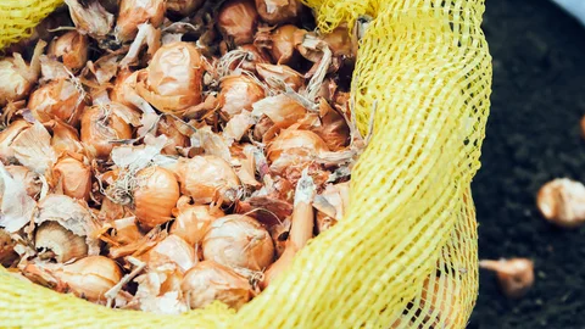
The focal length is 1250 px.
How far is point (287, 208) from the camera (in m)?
0.532
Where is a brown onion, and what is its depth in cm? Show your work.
Position in the image: (78, 275)
Edges: (23, 273), (121, 278)
Apparent size = sqrt((121 - 23)^2 + (278 - 273)^2) = 98 px
Actual size ≈ 4.0 cm
Depth = focal length * actual size / apparent size = 1250 * 4.0 / 98 = 51.0 cm
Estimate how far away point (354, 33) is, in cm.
57.5
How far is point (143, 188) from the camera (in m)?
0.534
